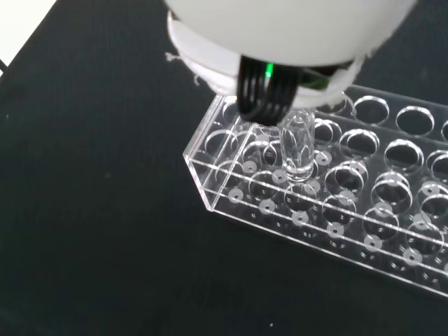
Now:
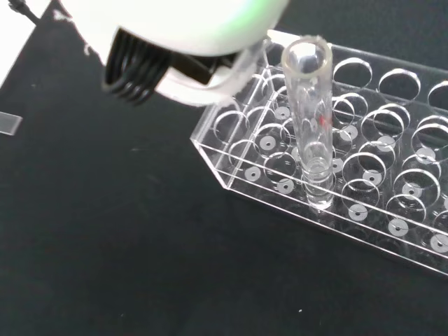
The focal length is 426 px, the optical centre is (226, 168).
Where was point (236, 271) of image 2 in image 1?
[221, 289]
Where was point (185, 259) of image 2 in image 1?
[170, 279]
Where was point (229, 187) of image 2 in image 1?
[213, 208]
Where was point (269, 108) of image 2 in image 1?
[252, 133]
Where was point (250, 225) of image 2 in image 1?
[234, 244]
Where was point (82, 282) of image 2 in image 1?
[63, 305]
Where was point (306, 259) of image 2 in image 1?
[289, 275]
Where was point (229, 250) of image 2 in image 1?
[213, 268]
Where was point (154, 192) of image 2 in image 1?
[139, 214]
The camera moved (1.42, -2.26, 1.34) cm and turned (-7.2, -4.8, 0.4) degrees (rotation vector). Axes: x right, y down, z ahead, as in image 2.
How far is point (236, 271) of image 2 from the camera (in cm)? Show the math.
Same point in image 1: (221, 289)
Lens distortion: small
Without the rotation = (221, 289) rotated by (7.2, 4.8, -0.4) degrees = (257, 233)
Parallax in y = 233 − 271 = -38 px
Pixels from centre = 233 − 168 = 65 px
Depth = (focal length × move down − pixels from centre × move ahead) / parallax = (426 × (-2.26) − 65 × 1.34) / (-38) = (-962.76 − 87.1) / (-38) = -1049.86 / (-38) = 27.6 cm
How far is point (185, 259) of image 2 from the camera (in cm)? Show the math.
Same point in image 1: (170, 279)
Lens distortion: small
Without the rotation = (170, 279) rotated by (7.2, 4.8, -0.4) degrees = (208, 223)
Parallax in y = 223 − 259 = -36 px
Pixels from centre = 223 − 168 = 55 px
Depth = (focal length × move down − pixels from centre × move ahead) / parallax = (426 × (-2.26) − 55 × 1.34) / (-36) = (-962.76 − 73.7) / (-36) = -1036.46 / (-36) = 28.8 cm
